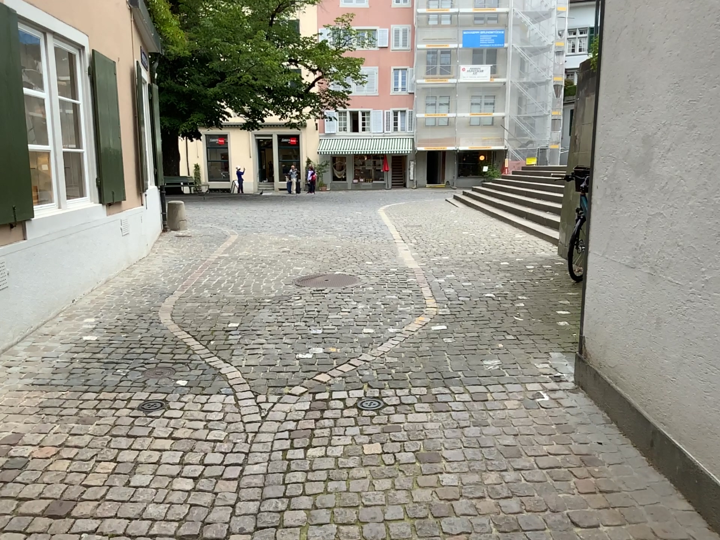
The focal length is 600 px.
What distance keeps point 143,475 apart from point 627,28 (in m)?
2.98

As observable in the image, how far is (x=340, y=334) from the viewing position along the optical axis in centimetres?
442

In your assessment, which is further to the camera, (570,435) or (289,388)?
(289,388)

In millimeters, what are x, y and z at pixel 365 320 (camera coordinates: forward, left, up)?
(4754, -92, -400)

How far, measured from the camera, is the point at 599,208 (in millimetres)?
3096

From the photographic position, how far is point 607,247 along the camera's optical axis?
302 cm

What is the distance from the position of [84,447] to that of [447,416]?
1.75 metres

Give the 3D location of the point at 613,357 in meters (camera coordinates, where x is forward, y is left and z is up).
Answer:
(2.98, -1.29, -0.43)

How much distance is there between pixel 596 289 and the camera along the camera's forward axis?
3146mm

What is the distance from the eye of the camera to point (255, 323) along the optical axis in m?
4.67

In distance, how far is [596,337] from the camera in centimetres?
318

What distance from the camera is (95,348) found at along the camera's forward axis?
13.4ft

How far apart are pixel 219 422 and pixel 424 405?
1079mm

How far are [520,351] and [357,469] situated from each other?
5.84 feet

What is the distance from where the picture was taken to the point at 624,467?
8.38ft

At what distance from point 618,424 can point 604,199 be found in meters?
1.11

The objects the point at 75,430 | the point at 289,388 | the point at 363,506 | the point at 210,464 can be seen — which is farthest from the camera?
the point at 289,388

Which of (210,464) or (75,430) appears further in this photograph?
(75,430)

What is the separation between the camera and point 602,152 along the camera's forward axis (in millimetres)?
3047

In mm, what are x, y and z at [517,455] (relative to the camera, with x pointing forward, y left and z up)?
(2662, -726, -824)

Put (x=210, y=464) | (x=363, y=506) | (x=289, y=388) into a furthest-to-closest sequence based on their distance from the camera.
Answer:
(x=289, y=388) → (x=210, y=464) → (x=363, y=506)

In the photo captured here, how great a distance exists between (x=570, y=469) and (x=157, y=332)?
310 cm
